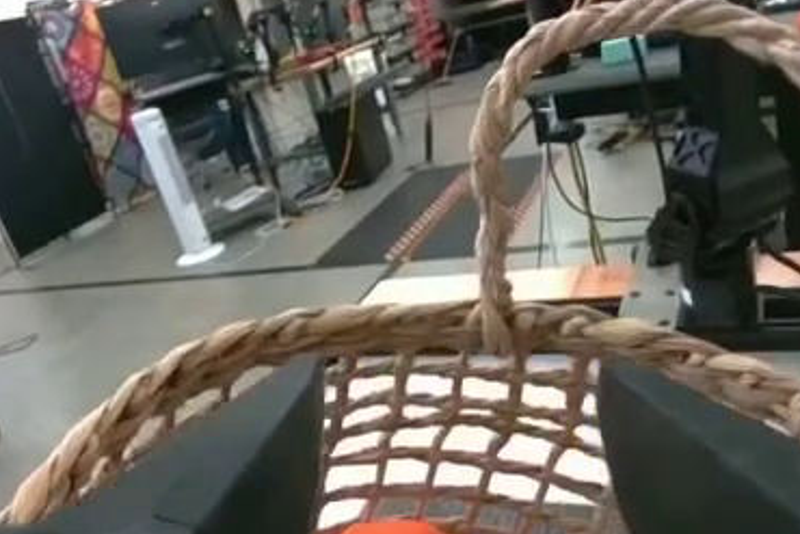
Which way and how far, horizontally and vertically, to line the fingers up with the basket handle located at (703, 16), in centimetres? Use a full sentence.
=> Pointing the fingers straight at the basket handle located at (703, 16) calls for a shift of 7.6 cm right and 5.3 cm up.
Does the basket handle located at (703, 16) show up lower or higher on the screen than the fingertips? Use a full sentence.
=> In the image, the basket handle located at (703, 16) appears higher than the fingertips.
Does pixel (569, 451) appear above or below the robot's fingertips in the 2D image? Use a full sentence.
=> Pixel (569, 451) appears below the robot's fingertips in the 2D image.
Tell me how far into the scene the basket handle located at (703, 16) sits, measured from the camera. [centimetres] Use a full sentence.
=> The basket handle located at (703, 16) lies at roughly 19.7 cm from the camera.
